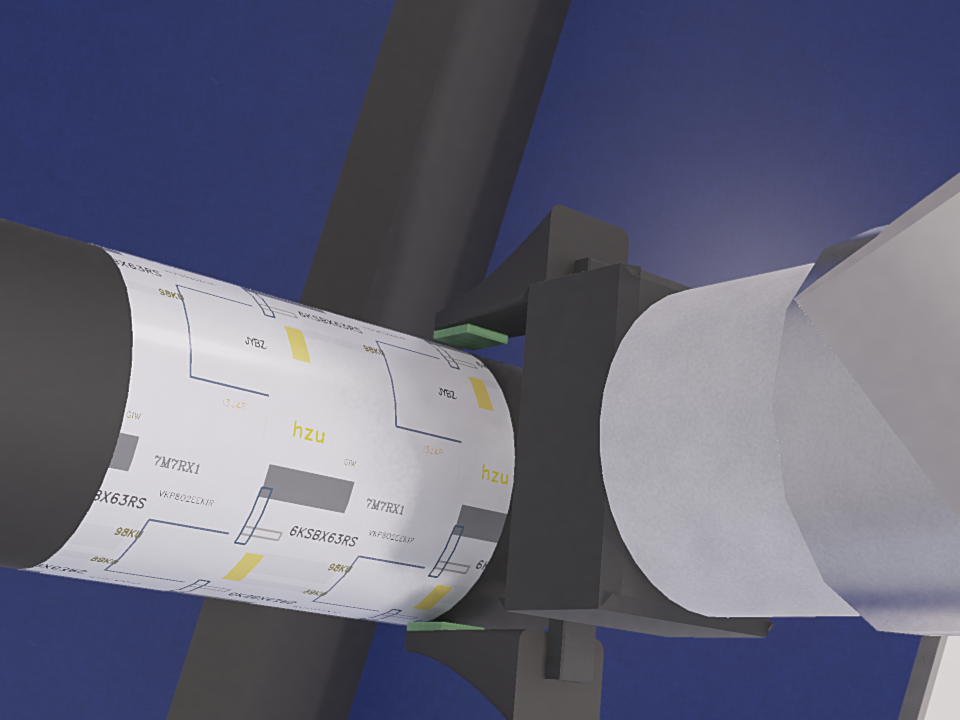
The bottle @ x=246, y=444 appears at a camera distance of 0.361 m.
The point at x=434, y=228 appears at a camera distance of 0.699 m.
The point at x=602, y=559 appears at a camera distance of 0.343 m.
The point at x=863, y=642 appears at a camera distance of 1.539 m.
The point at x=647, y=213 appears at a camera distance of 1.569 m.
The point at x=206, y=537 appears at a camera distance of 0.364 m.
